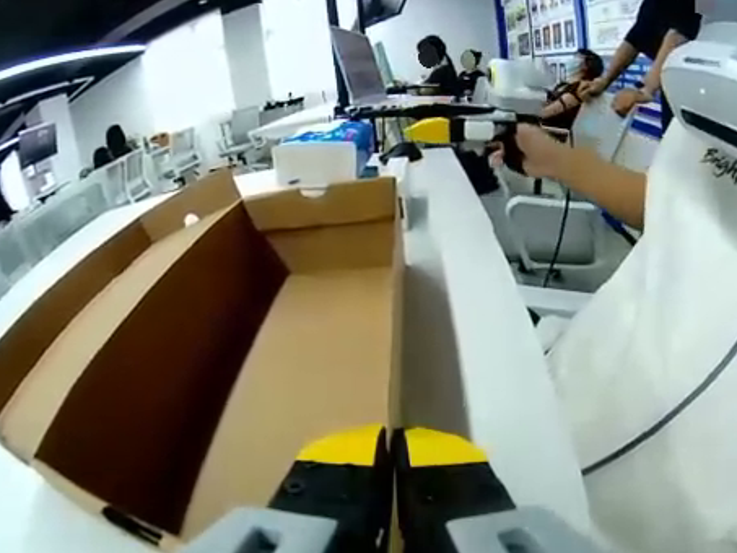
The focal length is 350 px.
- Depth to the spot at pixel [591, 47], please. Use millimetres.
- 1560 mm
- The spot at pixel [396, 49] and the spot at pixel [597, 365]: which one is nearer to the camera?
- The spot at pixel [597, 365]
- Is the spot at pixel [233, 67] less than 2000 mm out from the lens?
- No
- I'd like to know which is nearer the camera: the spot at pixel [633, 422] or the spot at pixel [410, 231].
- The spot at pixel [633, 422]
